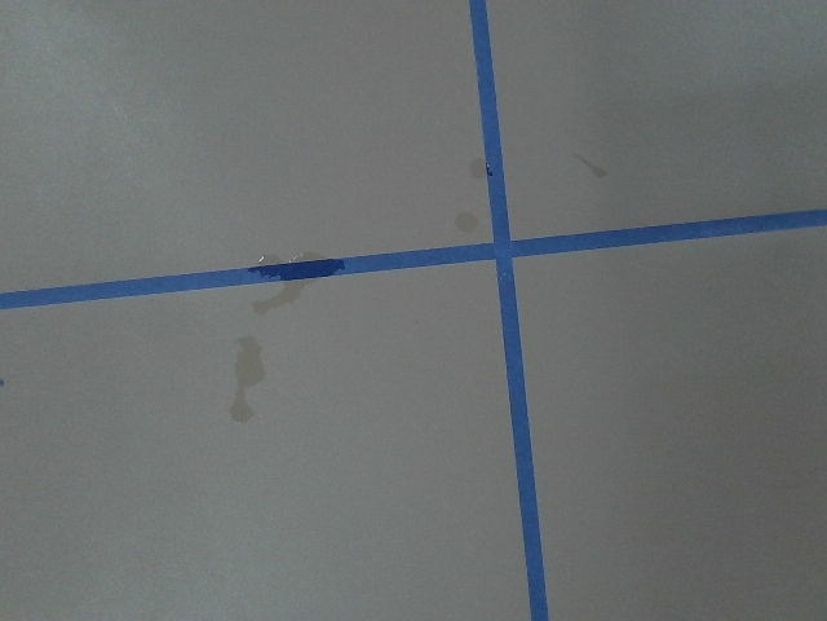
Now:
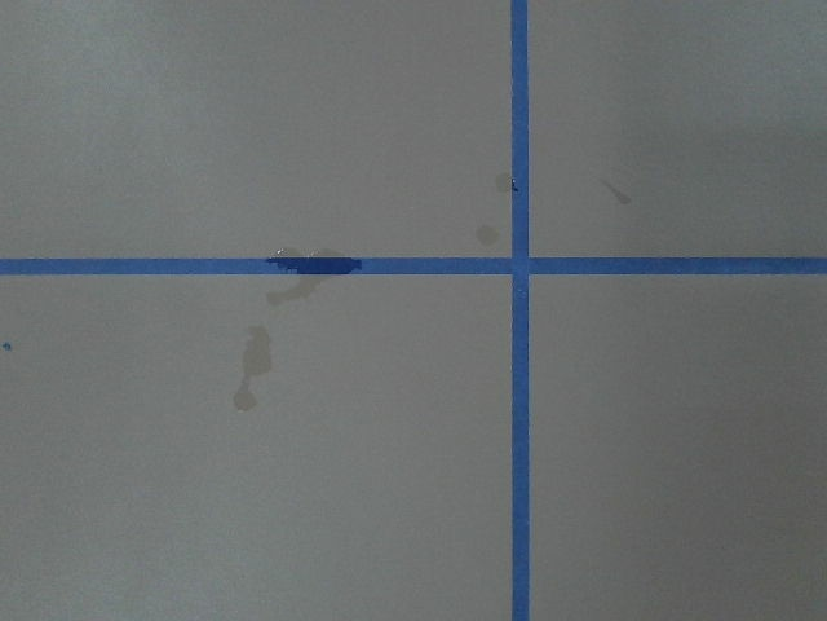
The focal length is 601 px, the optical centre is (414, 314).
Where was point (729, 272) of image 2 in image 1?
[712, 235]
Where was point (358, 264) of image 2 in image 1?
[341, 265]
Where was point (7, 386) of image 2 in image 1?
[3, 421]
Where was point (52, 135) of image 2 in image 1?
[23, 166]
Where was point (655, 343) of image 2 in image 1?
[646, 313]
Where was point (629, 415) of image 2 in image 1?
[627, 388]
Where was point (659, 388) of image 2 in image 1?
[654, 358]
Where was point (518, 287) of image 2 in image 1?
[503, 272]
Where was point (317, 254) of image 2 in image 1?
[299, 258]
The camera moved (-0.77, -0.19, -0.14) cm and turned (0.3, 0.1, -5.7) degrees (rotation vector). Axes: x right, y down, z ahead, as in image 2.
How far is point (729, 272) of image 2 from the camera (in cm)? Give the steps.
Same point in image 1: (712, 235)
Lens distortion: small
Corrected for the turn = (712, 235) rotated by (-0.3, -0.1, 5.7) degrees = (717, 268)
Shift in x = 717 − 729 = -12 px
Pixels from centre = 717 − 414 = 303 px
Depth = (focal length × move right − pixels from centre × move ahead) ÷ shift = (601 × (-0.77) − 303 × (-0.14)) ÷ (-12) = (-462.77 − (-42.42)) ÷ (-12) = -420.35 ÷ (-12) = 35.0 cm
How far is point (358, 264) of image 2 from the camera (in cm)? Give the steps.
Same point in image 1: (341, 265)
Lens distortion: small
Corrected for the turn = (341, 265) rotated by (-0.3, -0.1, 5.7) degrees = (345, 261)
Shift in x = 345 − 358 = -13 px
Pixels from centre = 345 − 414 = -69 px
Depth = (focal length × move right − pixels from centre × move ahead) ÷ shift = (601 × (-0.77) − (-69) × (-0.14)) ÷ (-13) = (-462.77 − 9.66) ÷ (-13) = -472.43 ÷ (-13) = 36.3 cm
